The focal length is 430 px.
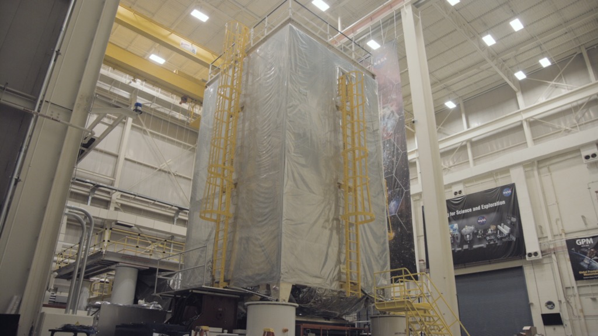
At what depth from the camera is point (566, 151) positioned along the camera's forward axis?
2583cm

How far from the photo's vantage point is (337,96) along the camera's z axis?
1496cm

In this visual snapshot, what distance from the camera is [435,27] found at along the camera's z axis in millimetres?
26875

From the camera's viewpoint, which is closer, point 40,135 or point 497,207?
point 40,135

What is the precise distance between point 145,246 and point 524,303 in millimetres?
22548

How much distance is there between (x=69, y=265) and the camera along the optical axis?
21.7 metres

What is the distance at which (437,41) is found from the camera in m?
28.0

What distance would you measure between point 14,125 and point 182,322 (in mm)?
7433

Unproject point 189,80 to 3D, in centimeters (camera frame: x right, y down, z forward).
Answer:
(-747, -598, 2958)

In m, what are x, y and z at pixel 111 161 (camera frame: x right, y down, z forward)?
(-12.70, -0.43, 29.31)

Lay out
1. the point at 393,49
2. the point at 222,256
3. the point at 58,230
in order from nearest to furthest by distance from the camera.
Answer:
the point at 58,230, the point at 222,256, the point at 393,49

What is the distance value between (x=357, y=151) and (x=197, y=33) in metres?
18.1

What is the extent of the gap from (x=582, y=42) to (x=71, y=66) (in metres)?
30.0

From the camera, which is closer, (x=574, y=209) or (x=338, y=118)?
(x=338, y=118)

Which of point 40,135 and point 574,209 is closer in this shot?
point 40,135

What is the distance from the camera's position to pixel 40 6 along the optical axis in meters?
8.77

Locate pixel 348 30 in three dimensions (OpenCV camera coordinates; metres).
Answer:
(2.61, -7.27, 22.95)

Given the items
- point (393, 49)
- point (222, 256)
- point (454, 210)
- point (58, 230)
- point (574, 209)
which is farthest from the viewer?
point (454, 210)

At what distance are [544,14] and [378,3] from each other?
32.9 feet

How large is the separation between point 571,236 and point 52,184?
2615 cm

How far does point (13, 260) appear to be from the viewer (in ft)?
23.1

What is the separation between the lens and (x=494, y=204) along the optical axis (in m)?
27.5

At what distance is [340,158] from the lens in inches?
554
